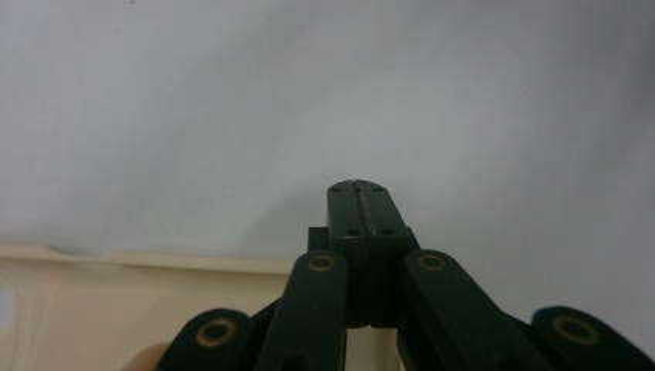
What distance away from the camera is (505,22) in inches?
6.14

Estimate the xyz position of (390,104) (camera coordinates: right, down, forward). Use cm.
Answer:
(2.6, -3.3, 13.7)

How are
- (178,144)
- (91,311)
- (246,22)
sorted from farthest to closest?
(246,22), (178,144), (91,311)

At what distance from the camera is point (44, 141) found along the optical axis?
0.401ft

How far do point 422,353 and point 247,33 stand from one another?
0.137 meters

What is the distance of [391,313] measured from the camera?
78mm

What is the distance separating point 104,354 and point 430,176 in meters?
0.124

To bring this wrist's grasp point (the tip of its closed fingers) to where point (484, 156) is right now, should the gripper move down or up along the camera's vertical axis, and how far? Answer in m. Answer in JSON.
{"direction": "up", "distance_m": 0.019}

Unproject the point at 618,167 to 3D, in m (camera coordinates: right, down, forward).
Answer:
(0.118, -0.007, 0.135)

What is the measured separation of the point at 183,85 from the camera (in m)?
0.134

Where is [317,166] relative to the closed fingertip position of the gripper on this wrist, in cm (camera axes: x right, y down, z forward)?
(-1.3, -1.5, 1.3)

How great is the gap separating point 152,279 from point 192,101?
0.068m

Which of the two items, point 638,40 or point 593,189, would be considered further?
point 638,40

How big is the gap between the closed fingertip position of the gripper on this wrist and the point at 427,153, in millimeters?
40

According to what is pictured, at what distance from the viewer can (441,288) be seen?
6.2 centimetres

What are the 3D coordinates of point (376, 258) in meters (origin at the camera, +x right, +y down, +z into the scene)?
(0.011, 0.017, 0.077)

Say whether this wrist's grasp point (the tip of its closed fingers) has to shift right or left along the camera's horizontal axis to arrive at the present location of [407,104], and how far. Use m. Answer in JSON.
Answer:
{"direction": "right", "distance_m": 0.023}

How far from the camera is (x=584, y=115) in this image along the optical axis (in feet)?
0.466

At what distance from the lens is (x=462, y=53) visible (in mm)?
148

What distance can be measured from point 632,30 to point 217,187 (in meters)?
0.204

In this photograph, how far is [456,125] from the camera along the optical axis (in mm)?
136

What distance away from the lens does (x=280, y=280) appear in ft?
0.339

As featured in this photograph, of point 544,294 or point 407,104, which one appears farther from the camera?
point 407,104

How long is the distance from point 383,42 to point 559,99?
0.263 feet

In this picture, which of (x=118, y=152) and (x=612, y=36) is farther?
(x=612, y=36)

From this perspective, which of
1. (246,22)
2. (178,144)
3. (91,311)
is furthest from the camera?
(246,22)

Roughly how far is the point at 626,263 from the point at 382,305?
0.107m
